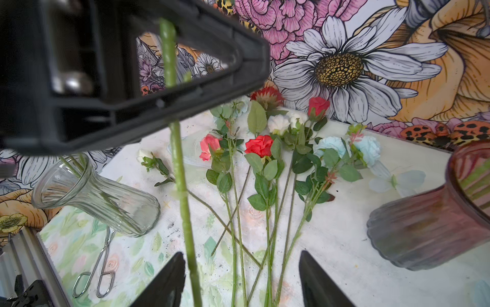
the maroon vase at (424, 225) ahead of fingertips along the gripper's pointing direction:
10 cm
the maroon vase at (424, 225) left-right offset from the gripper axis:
right 23 cm
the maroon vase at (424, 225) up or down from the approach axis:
down
